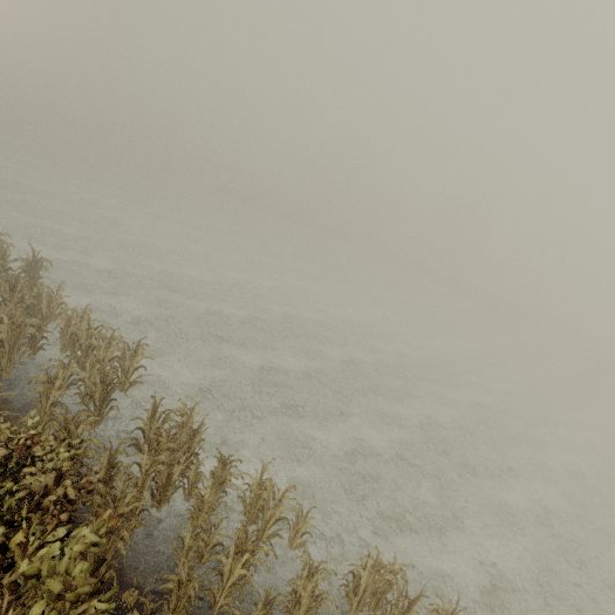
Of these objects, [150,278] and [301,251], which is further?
[301,251]

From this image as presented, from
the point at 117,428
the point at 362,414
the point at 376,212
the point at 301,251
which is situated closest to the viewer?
the point at 117,428

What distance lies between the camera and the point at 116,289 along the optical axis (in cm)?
1775

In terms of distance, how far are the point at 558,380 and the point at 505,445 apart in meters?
18.8

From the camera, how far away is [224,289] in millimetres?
22805

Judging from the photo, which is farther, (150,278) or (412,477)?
(150,278)

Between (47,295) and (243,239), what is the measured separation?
28741 millimetres

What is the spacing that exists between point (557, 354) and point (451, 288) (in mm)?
19650

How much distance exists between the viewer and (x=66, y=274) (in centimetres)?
1752

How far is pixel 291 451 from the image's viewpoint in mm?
11282

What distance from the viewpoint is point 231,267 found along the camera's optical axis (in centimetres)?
2811

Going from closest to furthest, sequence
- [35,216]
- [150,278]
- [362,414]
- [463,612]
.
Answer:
[463,612] < [362,414] < [150,278] < [35,216]

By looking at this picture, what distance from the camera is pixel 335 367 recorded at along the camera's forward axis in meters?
17.8

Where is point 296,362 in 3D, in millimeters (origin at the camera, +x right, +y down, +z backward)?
(-424, 2496, -16897)

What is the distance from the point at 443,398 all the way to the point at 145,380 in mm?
13852

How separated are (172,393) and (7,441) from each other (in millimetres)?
6482

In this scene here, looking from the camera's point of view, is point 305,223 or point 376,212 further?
point 376,212
